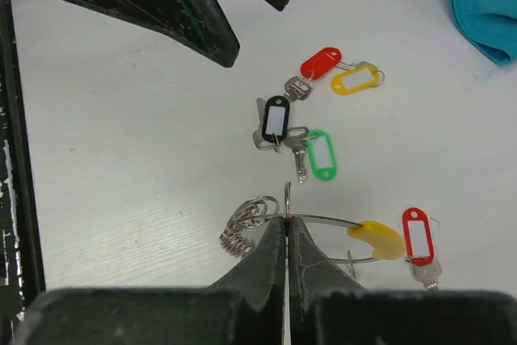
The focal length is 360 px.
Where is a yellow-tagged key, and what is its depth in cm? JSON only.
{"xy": [359, 79], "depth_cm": 34.0}
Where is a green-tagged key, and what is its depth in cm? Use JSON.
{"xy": [320, 149], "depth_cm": 31.5}
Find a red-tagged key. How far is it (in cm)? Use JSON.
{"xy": [328, 58], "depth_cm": 34.6}
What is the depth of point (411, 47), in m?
0.363
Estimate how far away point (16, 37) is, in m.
0.337
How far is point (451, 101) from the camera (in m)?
0.343
